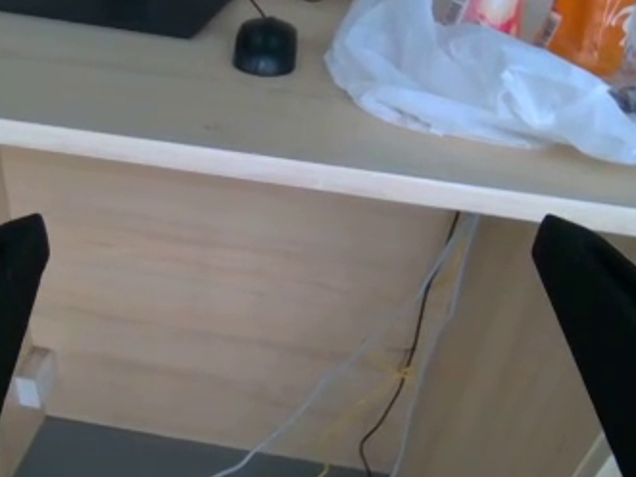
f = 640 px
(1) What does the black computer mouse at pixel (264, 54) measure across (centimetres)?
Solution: about 5 centimetres
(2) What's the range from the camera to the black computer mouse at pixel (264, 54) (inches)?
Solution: about 20 inches
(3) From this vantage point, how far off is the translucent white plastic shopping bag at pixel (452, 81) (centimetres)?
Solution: about 43 centimetres
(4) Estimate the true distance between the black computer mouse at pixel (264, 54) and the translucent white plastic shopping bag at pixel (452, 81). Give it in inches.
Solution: about 6 inches
